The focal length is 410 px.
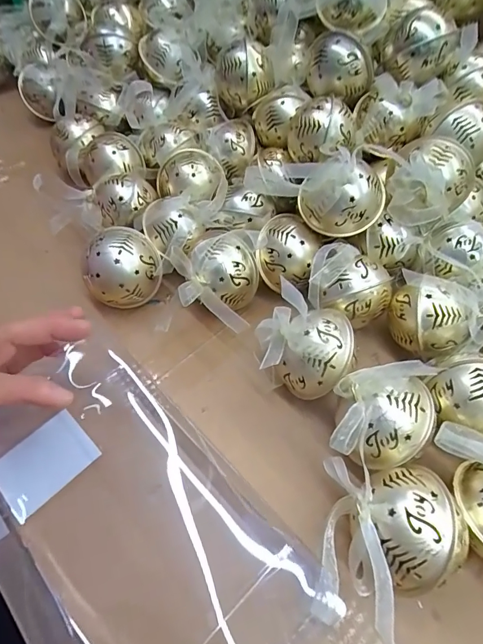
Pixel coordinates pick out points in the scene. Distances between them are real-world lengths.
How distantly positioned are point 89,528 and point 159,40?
42.7 cm

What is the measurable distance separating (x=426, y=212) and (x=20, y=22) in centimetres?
52.3

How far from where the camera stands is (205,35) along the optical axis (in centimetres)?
40.7

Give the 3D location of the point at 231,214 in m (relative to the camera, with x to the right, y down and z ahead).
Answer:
(-0.008, -0.086, 0.322)

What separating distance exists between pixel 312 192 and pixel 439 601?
255mm

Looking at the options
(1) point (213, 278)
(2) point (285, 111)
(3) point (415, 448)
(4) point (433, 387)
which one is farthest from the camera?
(2) point (285, 111)

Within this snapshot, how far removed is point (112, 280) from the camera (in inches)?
11.48

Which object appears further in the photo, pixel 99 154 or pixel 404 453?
pixel 99 154

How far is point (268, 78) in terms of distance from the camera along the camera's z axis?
1.215 ft

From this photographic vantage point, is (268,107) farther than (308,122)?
Yes

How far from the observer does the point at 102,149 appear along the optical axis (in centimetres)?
35.7

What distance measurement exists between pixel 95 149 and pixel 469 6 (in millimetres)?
355

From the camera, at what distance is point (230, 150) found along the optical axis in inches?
14.71

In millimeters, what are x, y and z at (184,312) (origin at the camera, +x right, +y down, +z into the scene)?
(-44, -8, 315)

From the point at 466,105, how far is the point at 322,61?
0.121 m

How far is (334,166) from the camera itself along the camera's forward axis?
0.262 meters

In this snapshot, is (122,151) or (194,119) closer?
(122,151)

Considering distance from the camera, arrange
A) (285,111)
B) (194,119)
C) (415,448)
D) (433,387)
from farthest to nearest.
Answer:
(194,119) → (285,111) → (433,387) → (415,448)

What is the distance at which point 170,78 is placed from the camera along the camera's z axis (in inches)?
15.96

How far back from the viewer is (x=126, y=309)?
324mm

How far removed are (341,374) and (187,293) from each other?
0.109 meters

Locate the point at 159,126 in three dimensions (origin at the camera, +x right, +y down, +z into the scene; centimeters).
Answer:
(-7.9, -18.9, 39.2)

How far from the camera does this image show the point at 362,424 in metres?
0.221
